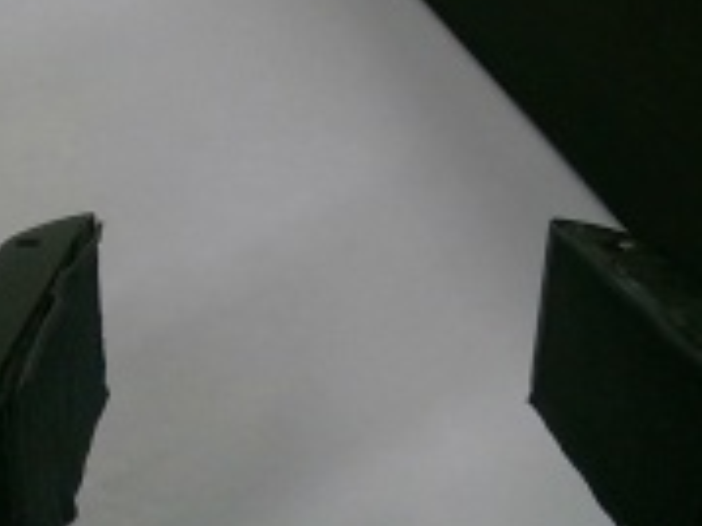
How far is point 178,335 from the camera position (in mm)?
158

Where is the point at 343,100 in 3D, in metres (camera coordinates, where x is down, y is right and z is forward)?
(-0.035, -0.002, 0.185)

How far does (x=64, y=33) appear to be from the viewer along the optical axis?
17.8 centimetres

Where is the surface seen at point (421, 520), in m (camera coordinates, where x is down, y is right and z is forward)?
(0.045, 0.012, 0.154)

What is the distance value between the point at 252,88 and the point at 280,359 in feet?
0.197

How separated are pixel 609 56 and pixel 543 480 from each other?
0.078m

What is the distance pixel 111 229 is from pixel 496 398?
80mm

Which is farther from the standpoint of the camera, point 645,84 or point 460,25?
point 460,25

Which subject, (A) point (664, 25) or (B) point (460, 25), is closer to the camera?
(A) point (664, 25)

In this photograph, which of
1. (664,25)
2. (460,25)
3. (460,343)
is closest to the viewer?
(664,25)

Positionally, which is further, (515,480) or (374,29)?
(374,29)

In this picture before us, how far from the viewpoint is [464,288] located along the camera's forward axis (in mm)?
173

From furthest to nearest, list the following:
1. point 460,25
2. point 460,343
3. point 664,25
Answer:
point 460,25, point 460,343, point 664,25

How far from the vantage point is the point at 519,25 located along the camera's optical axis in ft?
0.578

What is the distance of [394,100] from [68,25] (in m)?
0.073

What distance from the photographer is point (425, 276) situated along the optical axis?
172 millimetres

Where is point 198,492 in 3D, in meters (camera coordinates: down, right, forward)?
(0.040, -0.027, 0.148)

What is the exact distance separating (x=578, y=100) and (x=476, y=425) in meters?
0.067

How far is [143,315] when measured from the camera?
0.158m

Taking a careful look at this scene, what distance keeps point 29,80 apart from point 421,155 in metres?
0.085

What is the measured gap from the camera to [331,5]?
0.636ft

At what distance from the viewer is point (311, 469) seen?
154 mm

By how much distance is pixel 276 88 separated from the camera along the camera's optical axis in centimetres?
18.3
